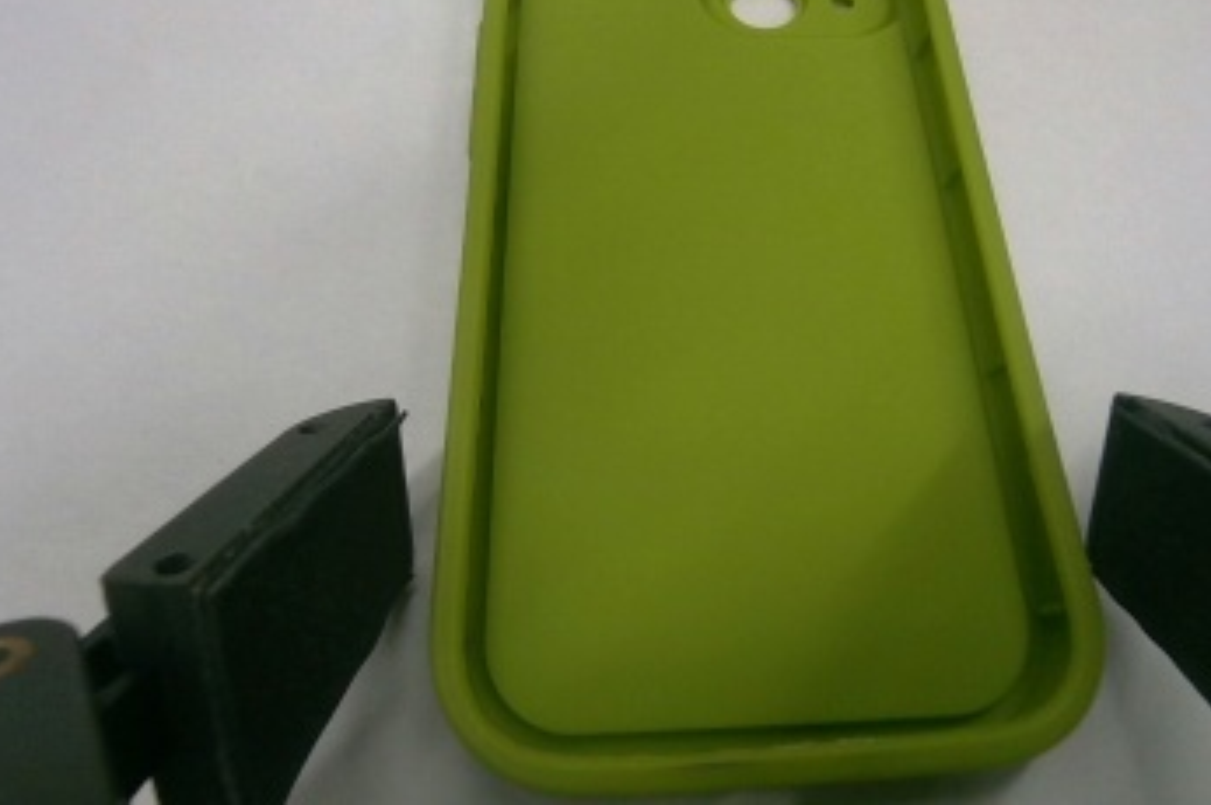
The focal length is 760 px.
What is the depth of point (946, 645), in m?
0.094
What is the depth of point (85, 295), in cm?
11.2
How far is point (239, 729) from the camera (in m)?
0.058
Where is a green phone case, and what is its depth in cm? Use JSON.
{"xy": [768, 596], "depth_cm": 9.6}
